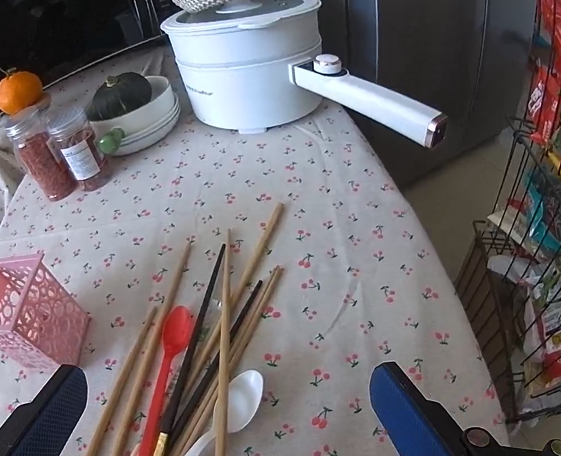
please estimate depth for the point at 349,183
In centimeters, please. Use a full sentence. Answer: Seen from the camera, the point at 349,183 lies at a depth of 41.0 cm.
What's the range from the camera to the red spoon at 167,367 in centimeters? Use a full sentence. Answer: Looking through the camera, the red spoon at 167,367 is about 25.6 cm away.
Does the white spoon at 234,411 fall at a range of less than 40 cm from the camera? Yes or no? Answer: yes
What distance is the point at 291,424 from the camera at in centimeters? Use a full sentence. Answer: In camera coordinates, the point at 291,424 has a depth of 22.7 cm.
